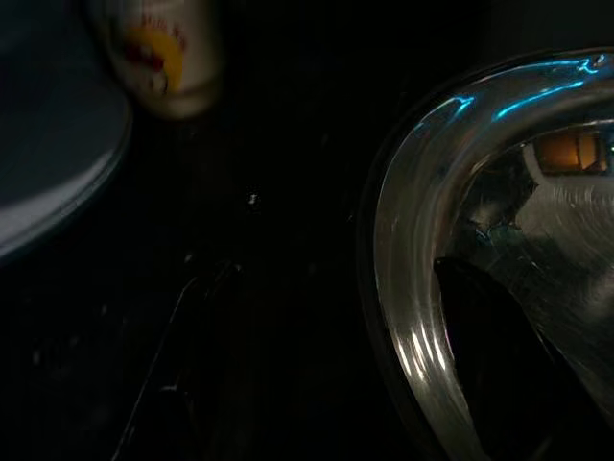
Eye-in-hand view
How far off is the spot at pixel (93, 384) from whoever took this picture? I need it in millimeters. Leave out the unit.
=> 161
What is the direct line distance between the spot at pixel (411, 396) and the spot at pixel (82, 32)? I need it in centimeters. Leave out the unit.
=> 27.7
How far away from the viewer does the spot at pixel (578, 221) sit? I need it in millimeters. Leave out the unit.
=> 144
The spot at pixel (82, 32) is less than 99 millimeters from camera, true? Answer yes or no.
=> no
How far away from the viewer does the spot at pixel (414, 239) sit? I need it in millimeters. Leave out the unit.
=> 127
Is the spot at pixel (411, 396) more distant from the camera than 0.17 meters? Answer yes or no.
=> no
